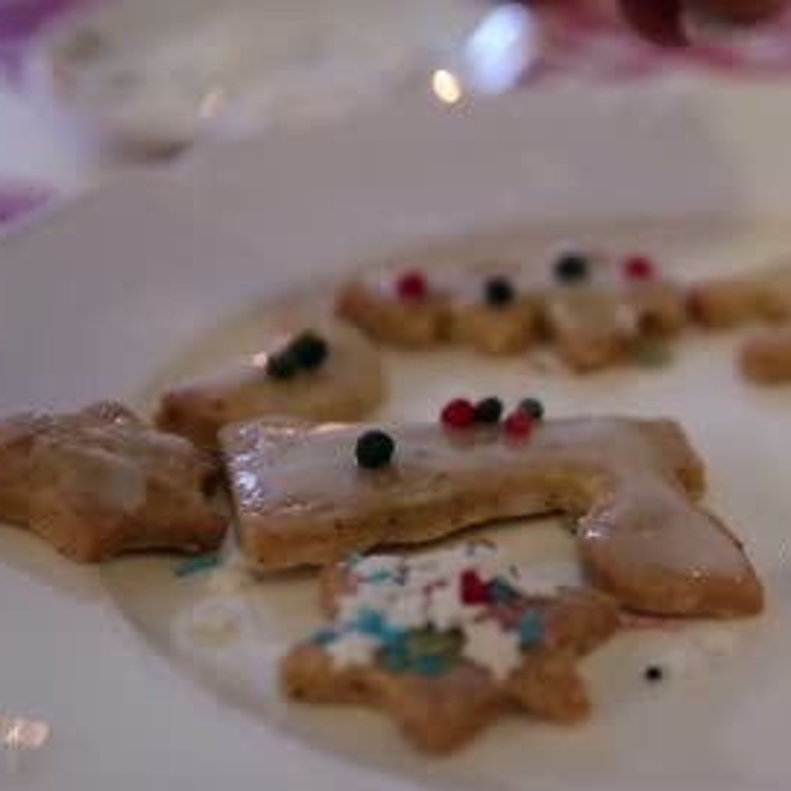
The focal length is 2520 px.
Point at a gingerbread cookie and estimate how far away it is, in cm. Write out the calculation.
Position in the image: (496, 484)
Edge pixels: (227, 467), (742, 549)
Span in pixels = sqrt((742 - 227)^2 + (549 - 467)^2) = 521 px
True span ≈ 7.8 cm
Depth = focal length * true span / span in pixels = 2520 * 7.8 / 521 = 37.7 cm
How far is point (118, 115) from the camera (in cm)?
49.4
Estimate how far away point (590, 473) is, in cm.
38.3
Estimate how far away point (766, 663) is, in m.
0.35
